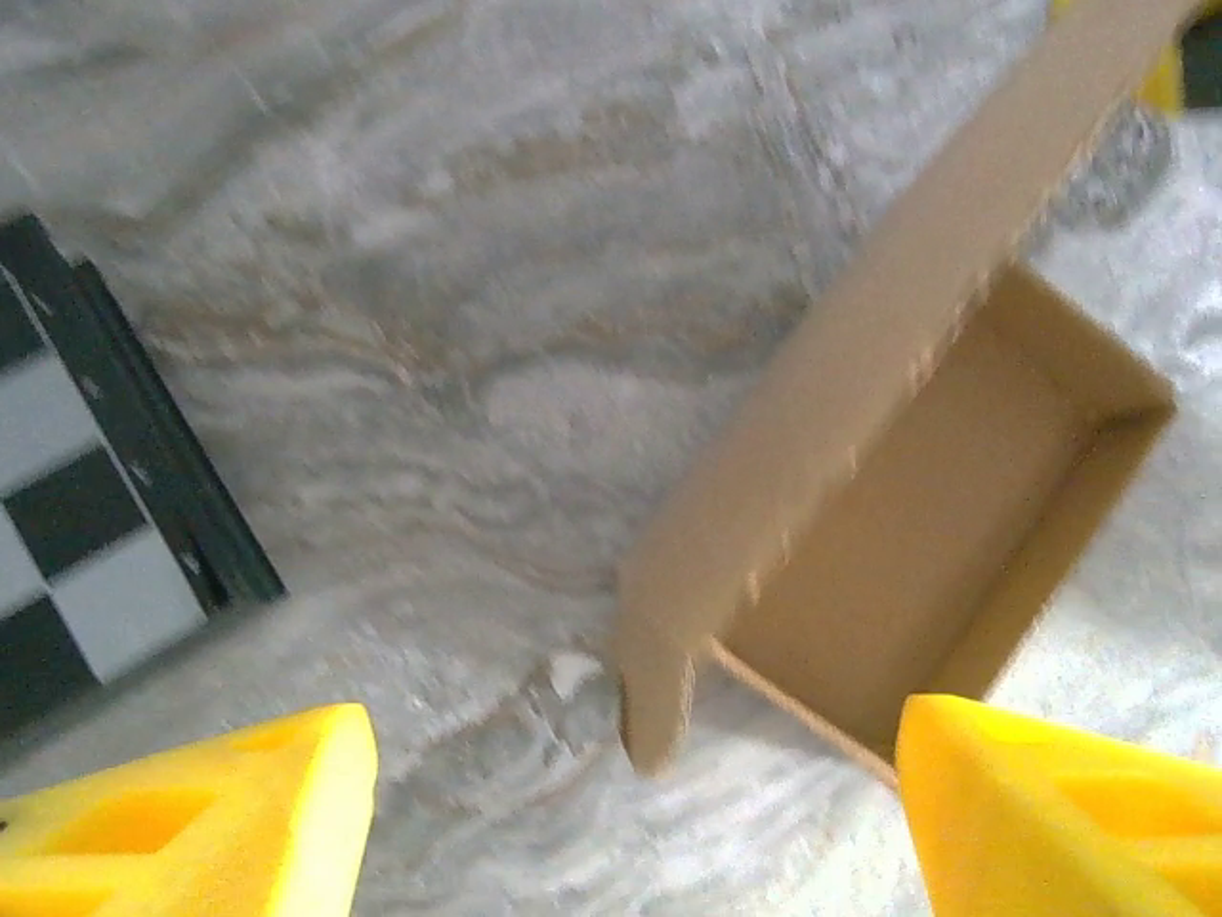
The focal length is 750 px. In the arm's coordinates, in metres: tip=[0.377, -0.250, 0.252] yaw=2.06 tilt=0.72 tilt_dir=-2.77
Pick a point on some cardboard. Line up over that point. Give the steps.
Cardboard: at (860, 553)
Going straight down, the gripper lands at: (576, 686)
Offset right in the image ≈ 0.125 m
Offset up in the image ≈ 0.057 m
Image right, in the arm's axes = (cos(yaw), sin(yaw)) = (cos(2.06), sin(2.06)) = (-0.470, 0.883)
Image up, in the arm's axes = (-sin(yaw), cos(yaw)) = (-0.883, -0.470)
Move = offset right × image right + offset up × image up = 0.125 × (-0.470, 0.883) + 0.057 × (-0.883, -0.470) = (-0.109, 0.084) m
Goal = tip + move = (0.377, -0.250) + (-0.109, 0.084) = (0.268, -0.166) m
Length of the move = √((-0.109)² + 0.084²) = 0.138 m
Lined up already (within 0.02 m)? 0.138 ≥ 0.02, so no
